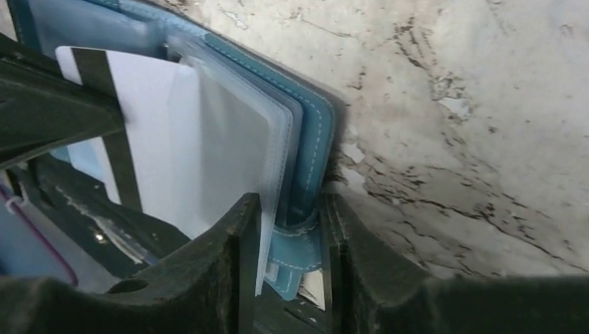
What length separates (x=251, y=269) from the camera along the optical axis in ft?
0.404

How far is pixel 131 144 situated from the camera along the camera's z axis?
181mm

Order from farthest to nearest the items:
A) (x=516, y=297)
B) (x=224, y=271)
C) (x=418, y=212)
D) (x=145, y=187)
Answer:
(x=145, y=187), (x=418, y=212), (x=224, y=271), (x=516, y=297)

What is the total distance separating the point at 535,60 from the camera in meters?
0.091

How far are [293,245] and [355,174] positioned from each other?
40 mm

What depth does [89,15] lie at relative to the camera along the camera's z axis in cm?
16.3

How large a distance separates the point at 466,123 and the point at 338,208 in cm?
4.2

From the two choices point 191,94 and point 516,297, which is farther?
point 191,94

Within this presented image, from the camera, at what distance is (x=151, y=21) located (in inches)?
6.17

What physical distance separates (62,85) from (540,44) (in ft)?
0.507

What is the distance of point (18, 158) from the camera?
0.172 metres

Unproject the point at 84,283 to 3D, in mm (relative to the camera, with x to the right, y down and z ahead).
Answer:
(-194, 108, 409)

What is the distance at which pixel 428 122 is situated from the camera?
114mm

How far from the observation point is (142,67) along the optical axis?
0.511 feet

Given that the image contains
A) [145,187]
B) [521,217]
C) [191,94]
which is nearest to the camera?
[521,217]

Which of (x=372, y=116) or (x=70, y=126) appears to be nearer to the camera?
(x=372, y=116)

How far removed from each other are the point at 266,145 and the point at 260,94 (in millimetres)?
17

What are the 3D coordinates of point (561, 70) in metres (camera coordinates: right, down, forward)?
(0.057, -0.020, 0.088)

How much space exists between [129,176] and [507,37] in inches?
6.31

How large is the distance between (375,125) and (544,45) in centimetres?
4.9

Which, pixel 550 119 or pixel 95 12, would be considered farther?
pixel 95 12

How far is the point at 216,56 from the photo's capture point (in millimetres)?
146

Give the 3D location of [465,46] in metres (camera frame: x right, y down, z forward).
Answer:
(0.040, -0.028, 0.099)
